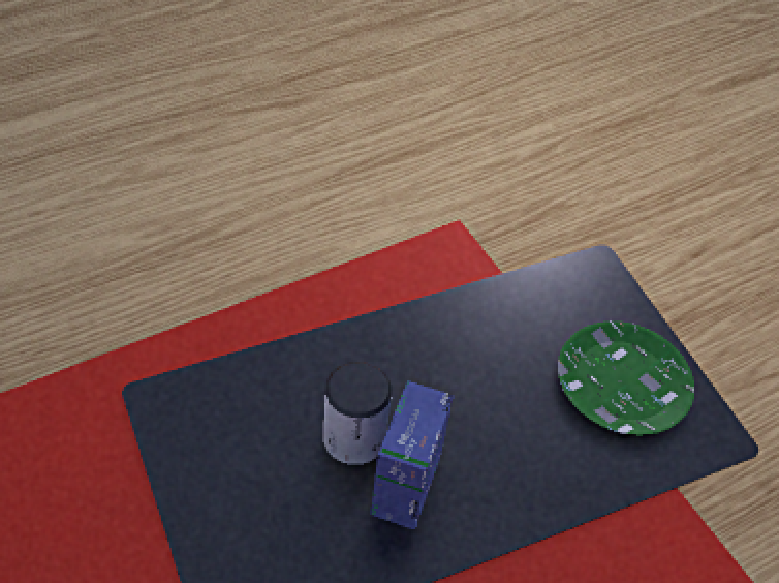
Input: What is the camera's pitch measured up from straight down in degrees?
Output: 40
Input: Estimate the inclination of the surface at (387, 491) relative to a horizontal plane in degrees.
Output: 90
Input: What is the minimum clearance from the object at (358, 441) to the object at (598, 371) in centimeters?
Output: 23
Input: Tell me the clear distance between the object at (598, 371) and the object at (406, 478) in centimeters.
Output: 18
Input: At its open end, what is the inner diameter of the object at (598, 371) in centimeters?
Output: 16
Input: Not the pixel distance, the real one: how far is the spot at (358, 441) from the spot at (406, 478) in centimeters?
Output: 10
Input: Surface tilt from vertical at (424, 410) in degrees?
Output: 90
